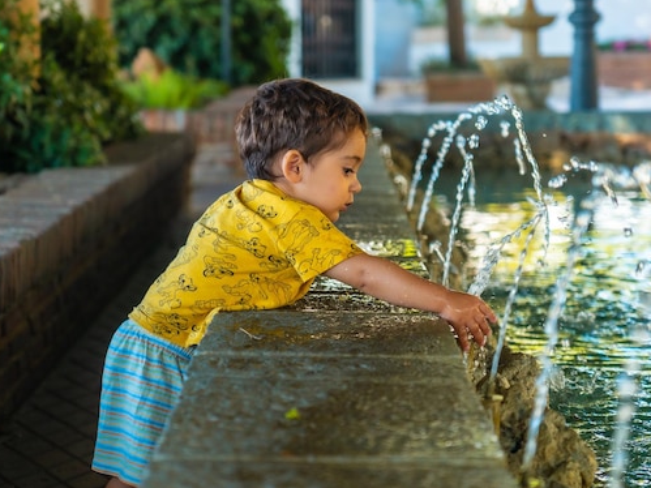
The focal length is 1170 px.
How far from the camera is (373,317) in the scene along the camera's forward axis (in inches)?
99.1

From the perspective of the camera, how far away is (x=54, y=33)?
724 centimetres

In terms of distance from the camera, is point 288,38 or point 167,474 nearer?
point 167,474

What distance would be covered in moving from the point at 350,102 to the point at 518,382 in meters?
0.80

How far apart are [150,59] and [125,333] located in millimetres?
10125

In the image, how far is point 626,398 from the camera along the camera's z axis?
11.3 ft

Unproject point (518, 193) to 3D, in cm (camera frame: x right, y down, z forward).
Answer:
(129, -33, 784)

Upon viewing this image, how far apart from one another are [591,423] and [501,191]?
4.89 meters

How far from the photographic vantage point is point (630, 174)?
2441 mm

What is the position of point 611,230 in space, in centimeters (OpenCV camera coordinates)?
(151, -7, 625)

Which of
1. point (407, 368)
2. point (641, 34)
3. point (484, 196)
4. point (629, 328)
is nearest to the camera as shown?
point (407, 368)

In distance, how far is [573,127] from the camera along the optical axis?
990 cm

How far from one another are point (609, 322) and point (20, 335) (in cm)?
209

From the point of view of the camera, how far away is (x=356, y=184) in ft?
8.50

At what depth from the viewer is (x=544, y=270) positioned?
518 centimetres

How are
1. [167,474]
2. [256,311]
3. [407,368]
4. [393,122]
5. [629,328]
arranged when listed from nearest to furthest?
1. [167,474]
2. [407,368]
3. [256,311]
4. [629,328]
5. [393,122]

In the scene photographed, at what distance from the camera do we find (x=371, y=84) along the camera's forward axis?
751 inches

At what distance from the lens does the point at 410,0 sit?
86.1ft

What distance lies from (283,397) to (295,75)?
15.6 meters

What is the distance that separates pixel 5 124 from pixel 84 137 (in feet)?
1.27

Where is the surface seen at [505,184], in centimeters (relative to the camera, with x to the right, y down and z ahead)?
(128, -42, 839)

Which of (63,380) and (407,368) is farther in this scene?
(63,380)

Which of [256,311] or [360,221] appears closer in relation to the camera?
[256,311]
